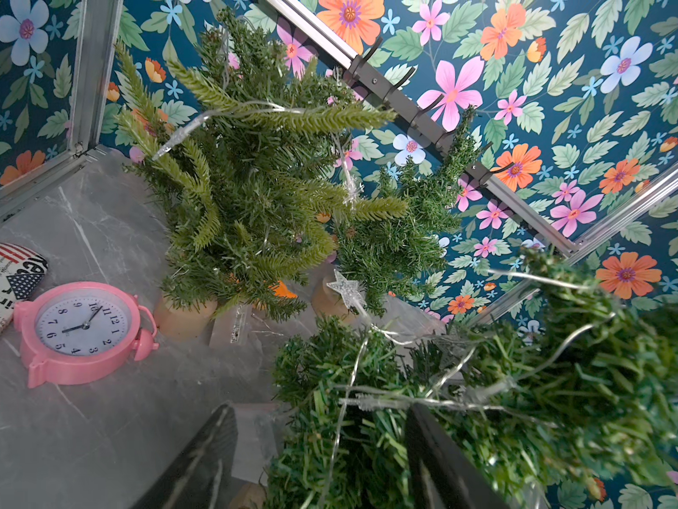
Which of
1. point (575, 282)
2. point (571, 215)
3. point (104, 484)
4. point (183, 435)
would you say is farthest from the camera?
point (571, 215)

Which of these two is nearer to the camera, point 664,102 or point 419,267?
point 419,267

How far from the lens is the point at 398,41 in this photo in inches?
21.23

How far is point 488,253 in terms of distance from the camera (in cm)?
86.8

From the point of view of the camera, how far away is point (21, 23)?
360 millimetres

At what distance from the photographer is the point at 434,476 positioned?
79mm

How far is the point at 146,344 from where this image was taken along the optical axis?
1.152 ft

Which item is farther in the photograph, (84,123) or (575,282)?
(84,123)

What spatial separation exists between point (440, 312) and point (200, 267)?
3.007ft

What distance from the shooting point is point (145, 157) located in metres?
0.222

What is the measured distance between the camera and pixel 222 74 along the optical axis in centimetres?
22.9

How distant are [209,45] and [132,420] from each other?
0.367m

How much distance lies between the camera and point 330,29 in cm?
51.0

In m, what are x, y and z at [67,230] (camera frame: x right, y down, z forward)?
(-0.405, -0.033, 0.404)

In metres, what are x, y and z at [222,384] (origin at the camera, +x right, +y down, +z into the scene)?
(-0.165, 0.172, 0.391)

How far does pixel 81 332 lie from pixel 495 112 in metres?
0.790

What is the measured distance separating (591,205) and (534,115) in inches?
12.79

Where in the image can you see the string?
(373, 402)
